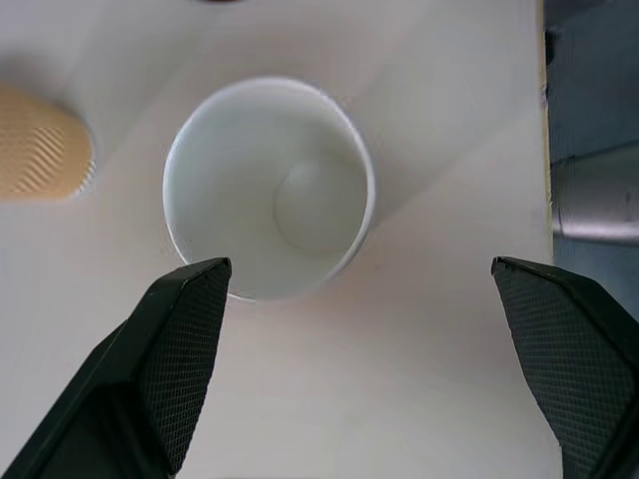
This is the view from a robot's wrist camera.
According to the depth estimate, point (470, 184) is 0.197 meters from the camera.
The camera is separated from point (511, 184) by 0.192 meters.
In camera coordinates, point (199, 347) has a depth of 0.080 meters.
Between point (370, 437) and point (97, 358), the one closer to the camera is point (97, 358).
